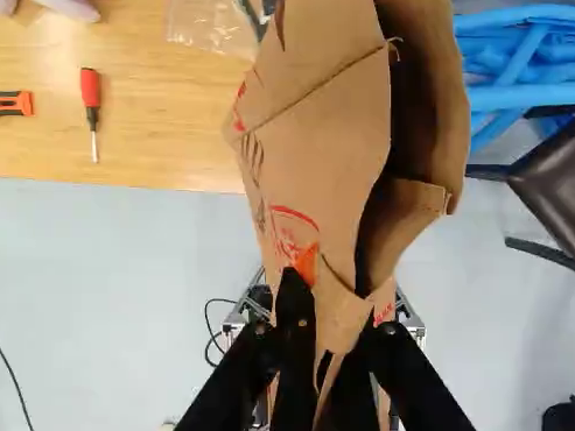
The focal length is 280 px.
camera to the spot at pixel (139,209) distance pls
~135.3 centimetres.
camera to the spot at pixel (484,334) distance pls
~125.6 centimetres.
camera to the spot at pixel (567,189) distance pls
~69.9 centimetres.
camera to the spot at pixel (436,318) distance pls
~127.3 centimetres.
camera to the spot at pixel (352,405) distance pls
~9.2 centimetres.
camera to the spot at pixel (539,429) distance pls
~131.3 centimetres.
